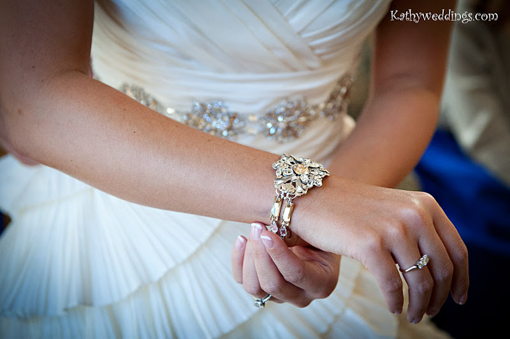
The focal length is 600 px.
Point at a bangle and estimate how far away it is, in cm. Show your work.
Location: (292, 187)
Opposite edges: (273, 232), (305, 158)
Span in pixels = sqrt((305 - 273)^2 + (232 - 158)^2) = 81 px
Physical span: about 6.3 cm
Distance from the camera = focal length * physical span / span in pixels = 600 * 6.3 / 81 = 46.7 cm
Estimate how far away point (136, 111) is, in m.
0.476
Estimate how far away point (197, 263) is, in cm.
57.1
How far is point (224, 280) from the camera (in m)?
0.568
